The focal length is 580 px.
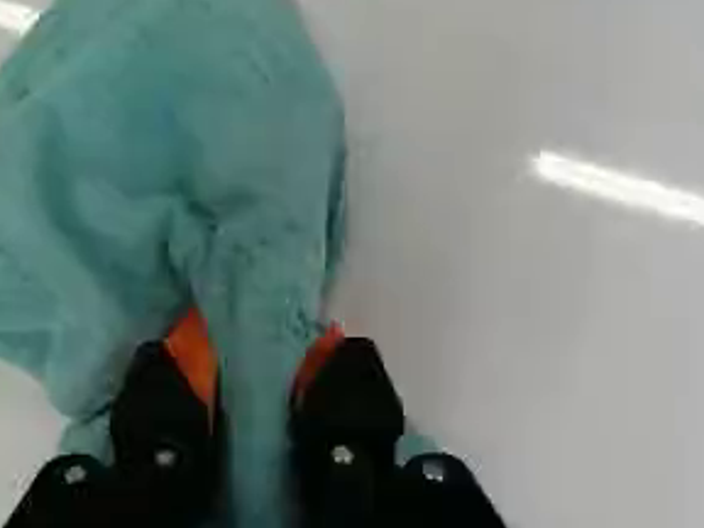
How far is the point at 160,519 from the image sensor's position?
112mm

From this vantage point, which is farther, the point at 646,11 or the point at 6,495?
the point at 646,11

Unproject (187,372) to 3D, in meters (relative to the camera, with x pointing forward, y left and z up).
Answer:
(0.122, 0.035, -0.023)

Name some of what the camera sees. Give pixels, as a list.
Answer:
- towel (143, 165)

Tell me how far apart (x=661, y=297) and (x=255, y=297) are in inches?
6.71

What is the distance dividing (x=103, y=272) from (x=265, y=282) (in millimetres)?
49

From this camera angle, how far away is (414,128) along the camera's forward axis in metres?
0.23

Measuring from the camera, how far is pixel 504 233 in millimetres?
228

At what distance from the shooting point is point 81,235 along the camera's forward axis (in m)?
0.15

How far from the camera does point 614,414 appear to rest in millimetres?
228

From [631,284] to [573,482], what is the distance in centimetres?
7.4

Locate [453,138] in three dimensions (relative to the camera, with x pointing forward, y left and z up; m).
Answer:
(0.228, -0.037, 0.048)

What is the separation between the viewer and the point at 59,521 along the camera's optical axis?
0.356 feet

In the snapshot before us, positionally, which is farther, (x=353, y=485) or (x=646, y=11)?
(x=646, y=11)

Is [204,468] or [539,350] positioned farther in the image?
[539,350]

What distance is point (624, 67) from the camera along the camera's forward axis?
24.2 centimetres

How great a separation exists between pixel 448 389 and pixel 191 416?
121 millimetres

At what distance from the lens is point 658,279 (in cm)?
23.6
